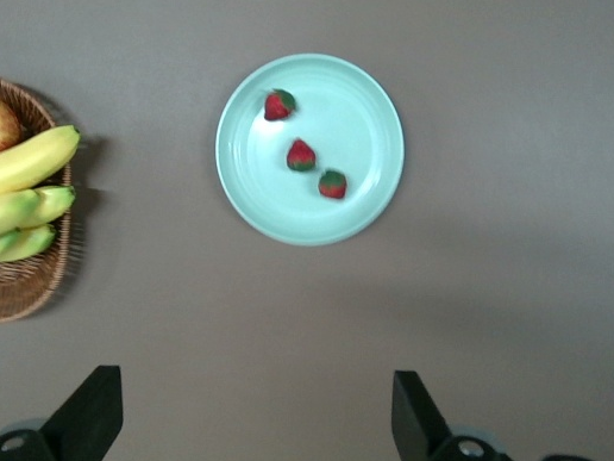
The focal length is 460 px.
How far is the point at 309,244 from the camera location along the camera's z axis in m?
0.51

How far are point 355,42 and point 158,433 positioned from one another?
51.9cm

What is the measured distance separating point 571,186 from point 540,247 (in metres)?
0.07

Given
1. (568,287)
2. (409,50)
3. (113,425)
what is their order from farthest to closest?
(568,287), (409,50), (113,425)

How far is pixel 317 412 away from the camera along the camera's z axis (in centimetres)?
56.3

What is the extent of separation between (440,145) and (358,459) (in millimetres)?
387

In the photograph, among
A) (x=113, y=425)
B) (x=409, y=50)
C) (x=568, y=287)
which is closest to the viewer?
(x=113, y=425)

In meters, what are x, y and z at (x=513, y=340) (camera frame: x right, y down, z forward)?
(0.239, 0.127, 0.545)

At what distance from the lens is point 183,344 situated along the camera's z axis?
55.1 centimetres

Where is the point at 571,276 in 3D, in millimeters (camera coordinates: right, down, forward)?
(299, 52, 533)

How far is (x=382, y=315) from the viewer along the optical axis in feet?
1.78

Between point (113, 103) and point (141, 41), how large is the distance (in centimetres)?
7.5

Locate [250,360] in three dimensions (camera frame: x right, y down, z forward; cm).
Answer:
(-6.8, 15.5, 55.3)

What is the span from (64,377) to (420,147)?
1.669 ft

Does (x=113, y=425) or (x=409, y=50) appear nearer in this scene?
(x=113, y=425)

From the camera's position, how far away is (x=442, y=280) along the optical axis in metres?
0.53

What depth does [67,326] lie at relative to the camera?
0.55m

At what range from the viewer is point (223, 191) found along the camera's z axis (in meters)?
0.52

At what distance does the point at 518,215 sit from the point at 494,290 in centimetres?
8.9

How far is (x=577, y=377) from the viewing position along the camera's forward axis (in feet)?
1.81

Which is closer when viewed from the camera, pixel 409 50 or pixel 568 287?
pixel 409 50

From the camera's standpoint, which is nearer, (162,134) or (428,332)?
(162,134)

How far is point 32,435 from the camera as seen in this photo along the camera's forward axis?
0.349 ft
